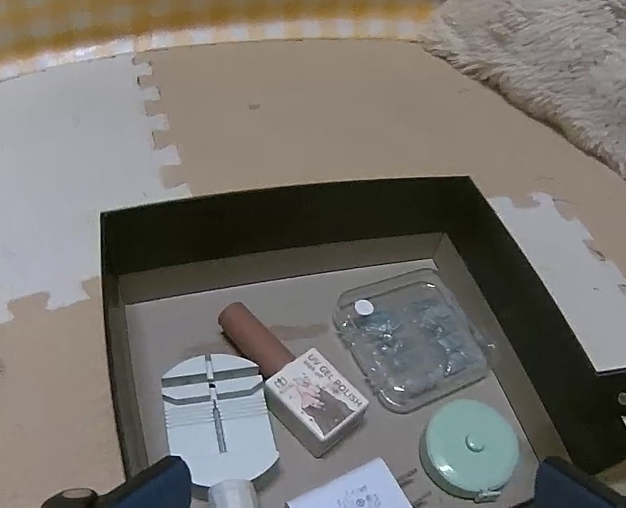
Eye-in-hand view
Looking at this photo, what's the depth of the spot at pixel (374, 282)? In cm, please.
~31.2 centimetres
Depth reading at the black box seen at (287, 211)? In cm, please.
~27.4 centimetres
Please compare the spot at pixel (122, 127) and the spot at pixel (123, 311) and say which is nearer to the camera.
The spot at pixel (123, 311)
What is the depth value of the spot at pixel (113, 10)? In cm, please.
~44.7 centimetres
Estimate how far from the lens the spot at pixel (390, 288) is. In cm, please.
~31.0 centimetres
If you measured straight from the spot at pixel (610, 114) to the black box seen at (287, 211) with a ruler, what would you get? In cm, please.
~36.4 centimetres
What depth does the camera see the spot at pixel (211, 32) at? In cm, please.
~51.1 centimetres
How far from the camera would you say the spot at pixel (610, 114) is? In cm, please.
~44.6 centimetres
